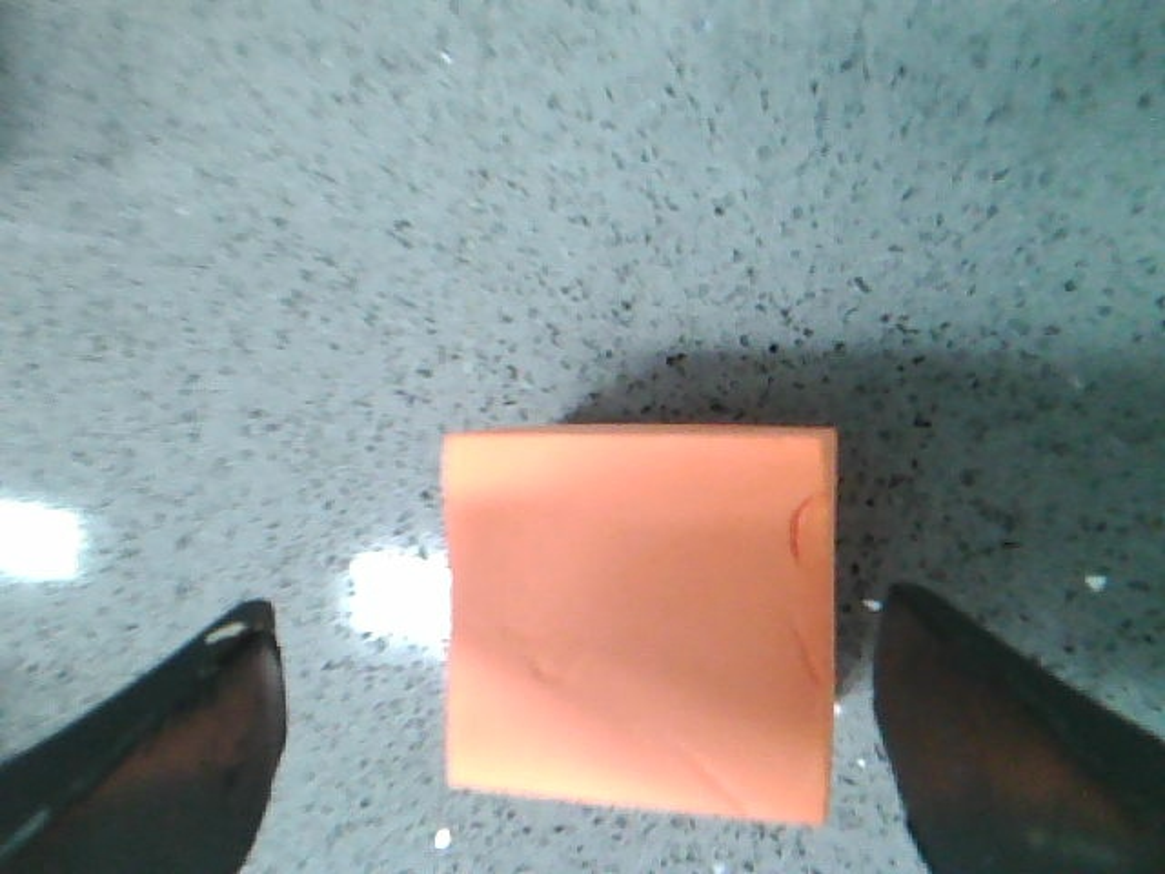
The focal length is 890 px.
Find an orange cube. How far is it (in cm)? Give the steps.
Location: (641, 650)
Endpoints: (638, 426), (638, 805)
Span in pixels = 805 - 426 = 379 px
Actual span ~ 5.1 cm
Depth = focal length * actual span / span in pixels = 890 * 5.1 / 379 = 12.0 cm
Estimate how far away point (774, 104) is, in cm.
17.7
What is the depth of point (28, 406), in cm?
22.6
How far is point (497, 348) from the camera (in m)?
0.192
